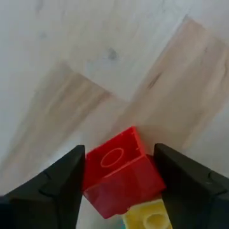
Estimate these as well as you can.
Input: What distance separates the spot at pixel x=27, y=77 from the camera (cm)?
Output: 9.9 cm
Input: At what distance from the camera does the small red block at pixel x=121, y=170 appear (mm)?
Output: 85 mm
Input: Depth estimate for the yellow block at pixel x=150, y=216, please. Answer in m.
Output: 0.101 m
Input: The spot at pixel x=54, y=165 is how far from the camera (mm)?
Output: 78 mm
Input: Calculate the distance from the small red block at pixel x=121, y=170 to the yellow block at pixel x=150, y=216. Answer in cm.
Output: 3.4 cm
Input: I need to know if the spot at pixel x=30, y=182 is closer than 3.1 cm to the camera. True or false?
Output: false
